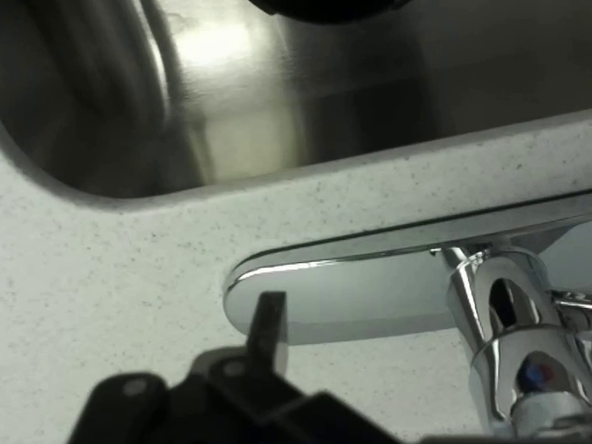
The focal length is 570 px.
Question: Roughly how far is the spot at pixel (334,284) from the spot at pixel (403,78) in the actual scene, in centimeters? Use a full sentence.
Answer: The direct distance between the spot at pixel (334,284) and the spot at pixel (403,78) works out to 14.5 centimetres.

Question: Roughly how far is the spot at pixel (584,202) from the spot at pixel (4,244) in the actual scene, in centimeters? Use a full sentence.
Answer: The direct distance between the spot at pixel (584,202) and the spot at pixel (4,244) works out to 25.9 centimetres.

Question: Roughly how far is the spot at pixel (583,170) from the spot at pixel (507,334) in the actual scene, in centimeters? Use a full sentence.
Answer: The direct distance between the spot at pixel (583,170) and the spot at pixel (507,334) works out to 8.6 centimetres.

Question: Guess how far the spot at pixel (552,244) is from the lens. I need it in centimeters. Use a full sentence.
Answer: The spot at pixel (552,244) has a depth from the camera of 25.4 centimetres.

Question: I want the one farther from the camera, the spot at pixel (403,78) or the spot at pixel (584,202). Use a full sentence.
Answer: Of the spot at pixel (403,78) and the spot at pixel (584,202), the camera is farther from the spot at pixel (403,78).

